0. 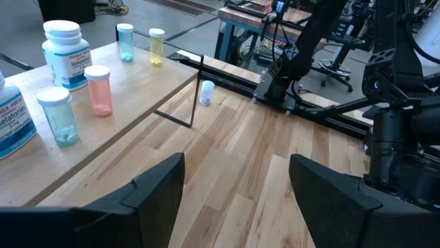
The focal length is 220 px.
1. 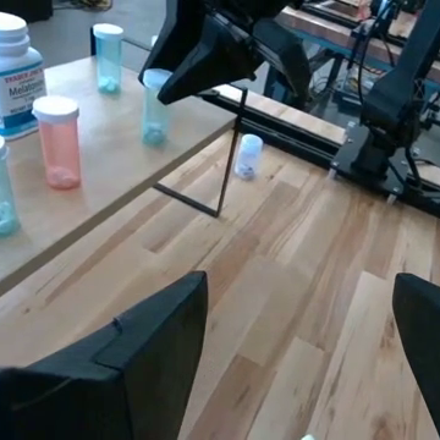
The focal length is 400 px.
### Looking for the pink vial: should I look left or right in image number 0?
Left.

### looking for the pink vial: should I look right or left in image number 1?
Left.

